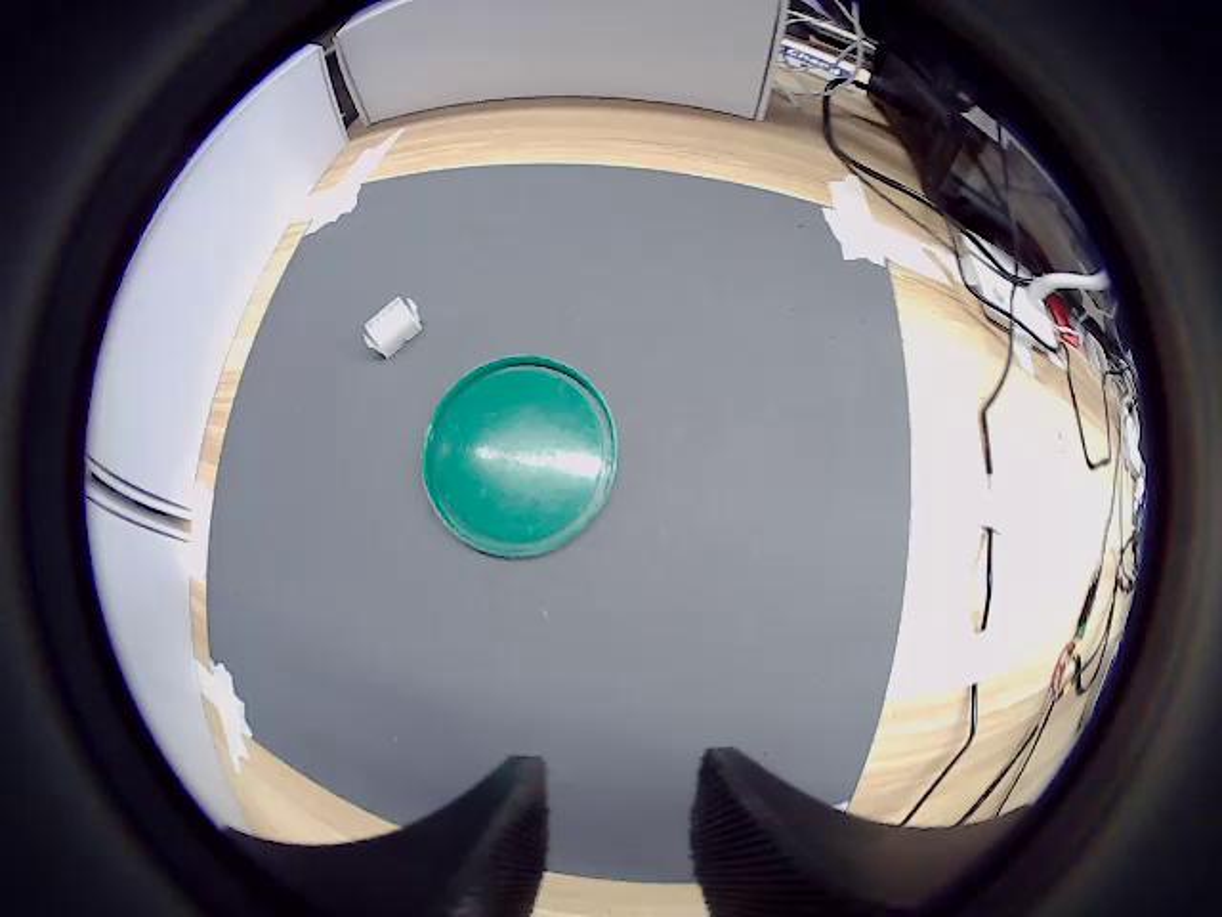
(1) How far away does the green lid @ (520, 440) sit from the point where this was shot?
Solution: 233 mm.
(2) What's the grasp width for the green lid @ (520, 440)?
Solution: 87 mm.
